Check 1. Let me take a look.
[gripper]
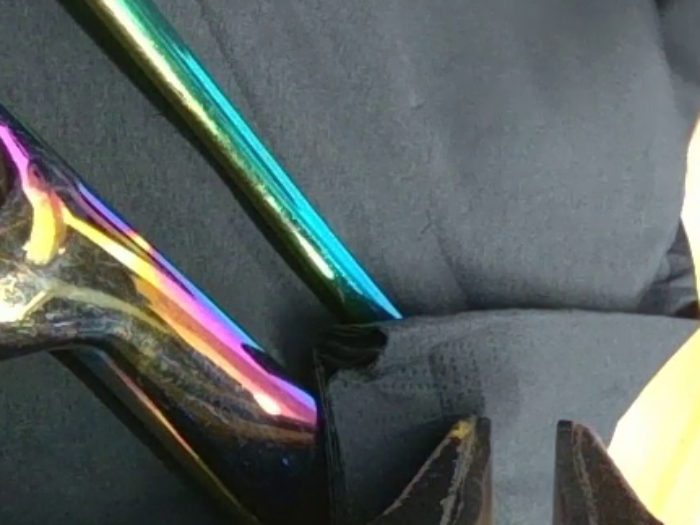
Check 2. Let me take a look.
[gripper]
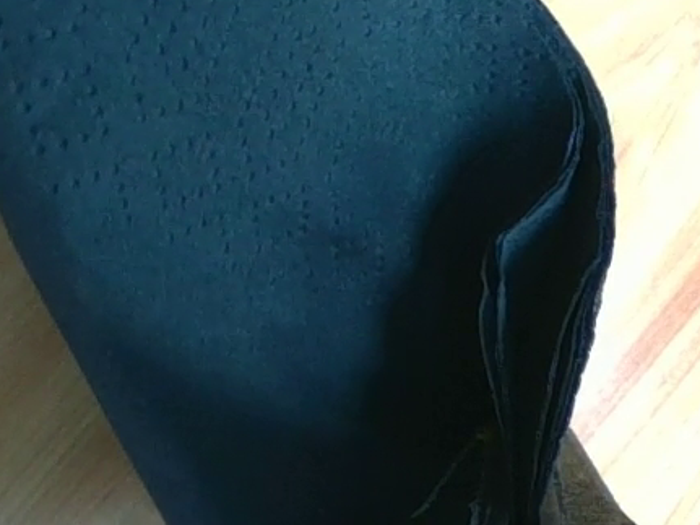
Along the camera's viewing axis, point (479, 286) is 12.5 centimetres out.
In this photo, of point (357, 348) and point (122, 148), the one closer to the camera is point (122, 148).
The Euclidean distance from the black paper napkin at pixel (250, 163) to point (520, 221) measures 3.3 centimetres.
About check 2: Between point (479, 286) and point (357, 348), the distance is 1.6 centimetres.
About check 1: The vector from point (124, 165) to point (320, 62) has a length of 2.7 centimetres.
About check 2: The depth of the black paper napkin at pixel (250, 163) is 10.8 centimetres.
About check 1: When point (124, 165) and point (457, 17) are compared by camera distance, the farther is point (457, 17).
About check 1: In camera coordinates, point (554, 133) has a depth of 15.7 centimetres.
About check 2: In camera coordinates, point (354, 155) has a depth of 11.4 centimetres.
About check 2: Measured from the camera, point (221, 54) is 10.3 centimetres away.
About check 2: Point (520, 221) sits 12.3 centimetres from the camera.
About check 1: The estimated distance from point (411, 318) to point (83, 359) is 4.8 centimetres.
